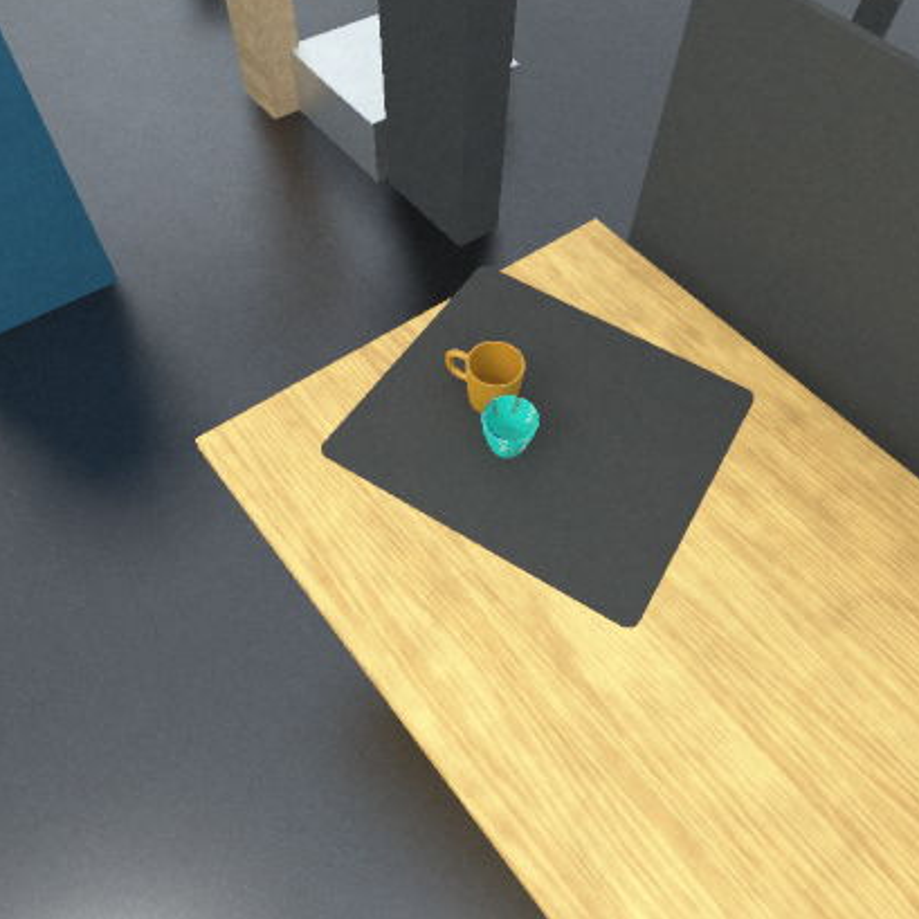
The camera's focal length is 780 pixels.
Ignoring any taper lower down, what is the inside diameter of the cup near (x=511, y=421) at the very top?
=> About 2.8 inches.
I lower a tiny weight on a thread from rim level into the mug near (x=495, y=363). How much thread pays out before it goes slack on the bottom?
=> About 2.7 inches.
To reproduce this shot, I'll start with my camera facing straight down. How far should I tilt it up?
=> About 32 degrees.
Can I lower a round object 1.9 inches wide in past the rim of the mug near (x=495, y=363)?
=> Yep.
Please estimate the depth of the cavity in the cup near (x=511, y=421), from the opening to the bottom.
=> About 2.0 inches.
